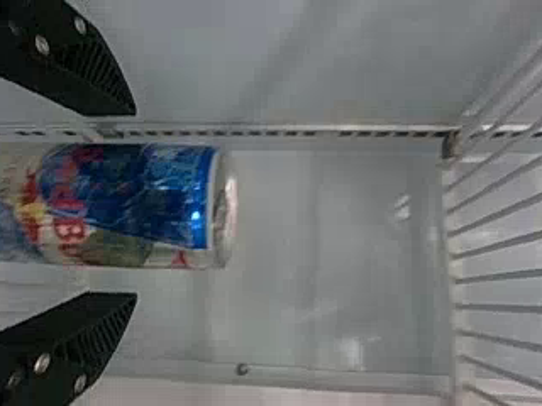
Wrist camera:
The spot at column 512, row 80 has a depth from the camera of 20cm.
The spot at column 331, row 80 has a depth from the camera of 22cm.
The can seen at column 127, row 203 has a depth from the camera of 13cm.
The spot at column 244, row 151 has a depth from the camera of 31cm.
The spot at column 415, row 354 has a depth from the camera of 28cm.
